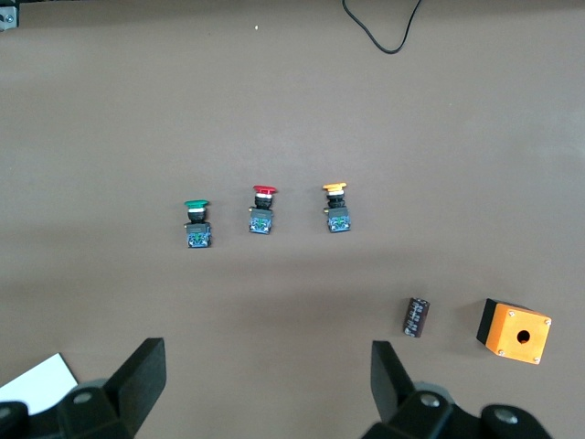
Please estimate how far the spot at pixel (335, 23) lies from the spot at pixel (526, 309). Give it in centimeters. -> 56.9 centimeters
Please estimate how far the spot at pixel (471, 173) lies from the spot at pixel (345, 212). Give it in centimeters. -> 23.0 centimeters
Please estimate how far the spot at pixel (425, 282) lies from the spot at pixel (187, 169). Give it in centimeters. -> 45.5 centimeters
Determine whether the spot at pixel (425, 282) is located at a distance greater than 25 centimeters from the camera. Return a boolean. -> true
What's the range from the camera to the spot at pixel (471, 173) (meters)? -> 0.601 meters
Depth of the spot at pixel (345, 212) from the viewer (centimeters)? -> 58.1 centimeters
